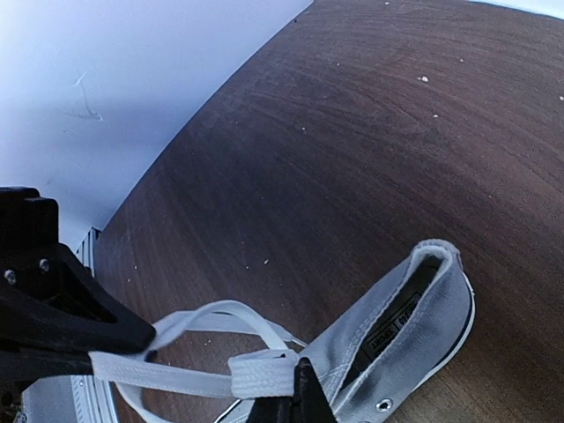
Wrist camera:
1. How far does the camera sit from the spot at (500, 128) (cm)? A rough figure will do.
I'd say 19 cm.
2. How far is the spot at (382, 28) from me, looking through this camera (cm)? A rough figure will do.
It's 34 cm away.
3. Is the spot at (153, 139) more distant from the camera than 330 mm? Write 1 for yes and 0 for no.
1
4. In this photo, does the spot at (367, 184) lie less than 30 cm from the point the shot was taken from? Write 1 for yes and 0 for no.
1
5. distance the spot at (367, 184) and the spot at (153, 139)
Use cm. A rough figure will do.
Close to 46 cm.
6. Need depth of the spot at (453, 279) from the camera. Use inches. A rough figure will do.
Close to 5 in.
